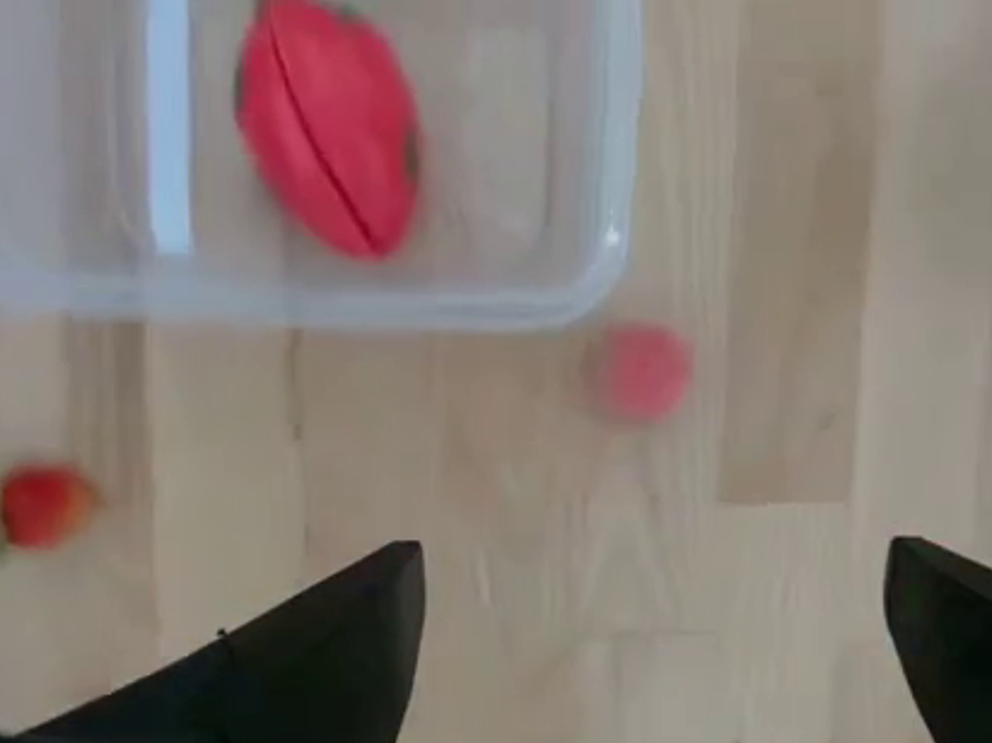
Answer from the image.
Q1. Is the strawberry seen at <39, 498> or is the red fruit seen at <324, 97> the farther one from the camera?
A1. strawberry

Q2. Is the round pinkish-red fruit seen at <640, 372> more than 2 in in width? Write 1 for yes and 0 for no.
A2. 0

